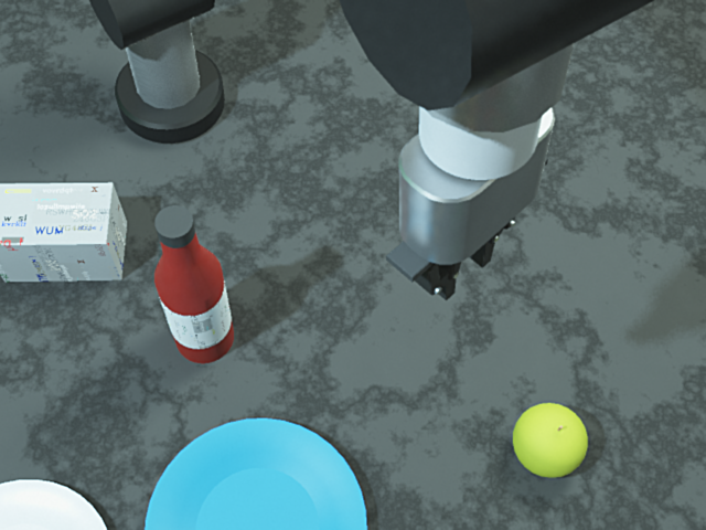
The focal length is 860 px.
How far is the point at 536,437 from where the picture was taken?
2.600 ft

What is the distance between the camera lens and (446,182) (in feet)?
1.369

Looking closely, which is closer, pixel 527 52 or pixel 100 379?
pixel 527 52

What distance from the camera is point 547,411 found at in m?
0.805

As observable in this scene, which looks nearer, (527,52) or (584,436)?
(527,52)

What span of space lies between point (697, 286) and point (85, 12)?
80.6 centimetres

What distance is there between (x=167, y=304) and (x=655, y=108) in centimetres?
65.1

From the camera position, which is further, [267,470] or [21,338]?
[21,338]

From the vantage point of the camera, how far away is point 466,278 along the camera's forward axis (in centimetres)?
93.3

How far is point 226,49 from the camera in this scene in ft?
3.509

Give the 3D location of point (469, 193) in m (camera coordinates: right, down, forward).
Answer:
(0.056, -0.034, 0.413)

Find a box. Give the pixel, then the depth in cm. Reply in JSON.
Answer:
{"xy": [55, 232], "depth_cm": 84.7}

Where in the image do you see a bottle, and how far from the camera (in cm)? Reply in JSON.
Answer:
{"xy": [192, 289], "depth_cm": 74.1}

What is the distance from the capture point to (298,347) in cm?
88.7

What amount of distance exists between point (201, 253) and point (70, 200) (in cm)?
21.2

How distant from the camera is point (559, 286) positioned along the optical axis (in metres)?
0.934

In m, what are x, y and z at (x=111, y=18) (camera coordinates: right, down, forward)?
(-0.232, -0.238, 0.830)

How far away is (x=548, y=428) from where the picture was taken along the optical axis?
793 millimetres

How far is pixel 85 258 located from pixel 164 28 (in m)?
0.245
